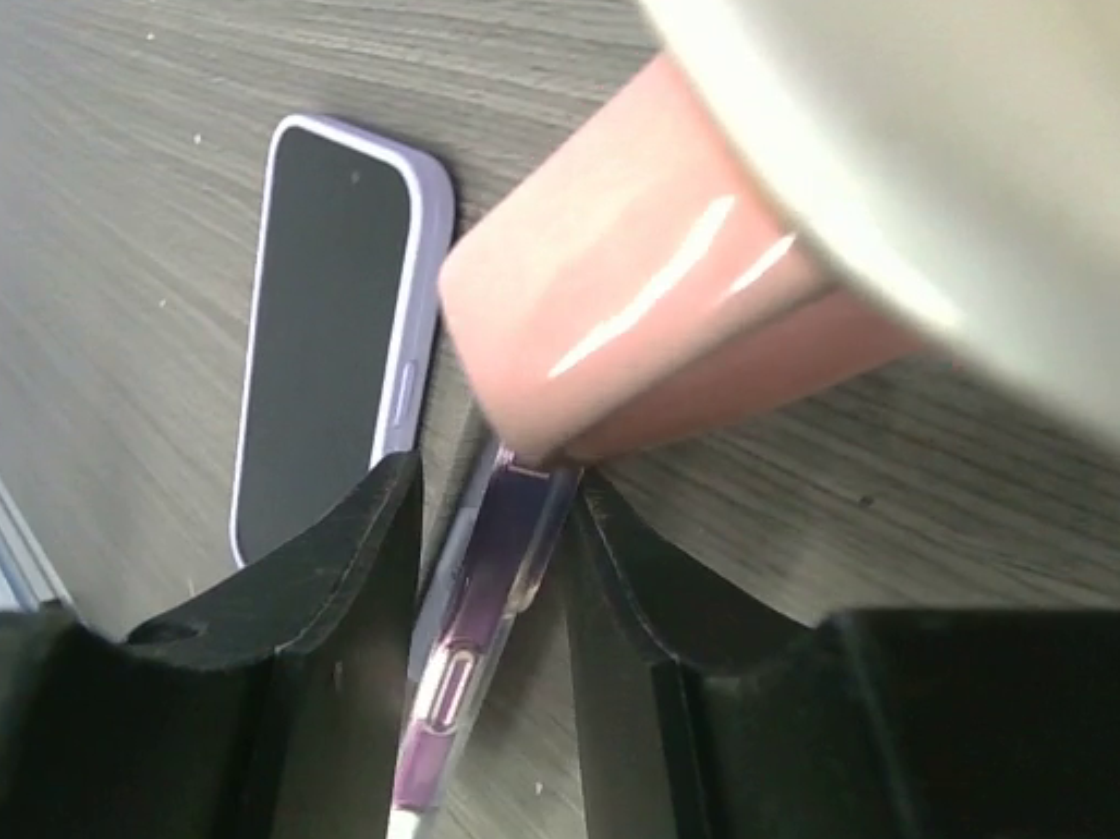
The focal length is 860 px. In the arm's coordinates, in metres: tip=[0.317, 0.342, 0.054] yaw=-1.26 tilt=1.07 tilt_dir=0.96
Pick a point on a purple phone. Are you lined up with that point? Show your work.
Purple phone: at (510, 515)
Spot straight below the gripper: (622, 462)
Error right in the picture ≈ 0.010 m, after correcting for the viewing angle (in raw pixels, the point is left of the landing spot)
Error up in the picture ≈ -0.002 m
Picture right, in the arm's axes = (cos(yaw), sin(yaw)) = (cos(-1.26), sin(-1.26)) = (0.306, -0.952)
Picture up, in the arm's axes = (-sin(yaw), cos(yaw)) = (0.952, 0.306)
Move = error right × picture right + error up × picture up = 0.010 × (0.306, -0.952) + (-0.002) × (0.952, 0.306) = (0.001, -0.010) m
Goal = tip + move = (0.317, 0.342) + (0.001, -0.010) = (0.318, 0.332) m
Distance to move = √(0.001² + (-0.010)²) = 0.010 m
Lined up (within 0.02 m)? 0.010 < 0.02, so yes
